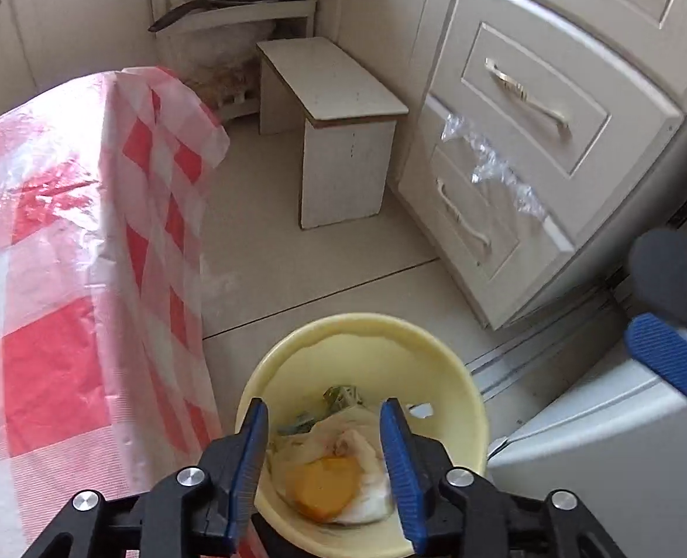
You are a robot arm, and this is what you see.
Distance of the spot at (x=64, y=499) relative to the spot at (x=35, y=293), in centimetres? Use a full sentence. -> The segment joining the spot at (x=35, y=293) and the spot at (x=64, y=499) has a length of 9.2 centimetres.
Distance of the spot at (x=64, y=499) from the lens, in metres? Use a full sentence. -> The distance from the camera to the spot at (x=64, y=499) is 0.077 metres.
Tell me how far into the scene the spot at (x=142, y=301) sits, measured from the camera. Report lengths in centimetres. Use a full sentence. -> Seen from the camera, the spot at (x=142, y=301) lies at a depth of 22.4 centimetres.
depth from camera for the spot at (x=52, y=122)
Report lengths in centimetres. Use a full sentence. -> The distance from the camera to the spot at (x=52, y=122) is 19.0 centimetres.
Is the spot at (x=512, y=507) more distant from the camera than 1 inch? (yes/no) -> Yes
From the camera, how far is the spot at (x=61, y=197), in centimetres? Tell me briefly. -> The depth of the spot at (x=61, y=197) is 15.0 centimetres.
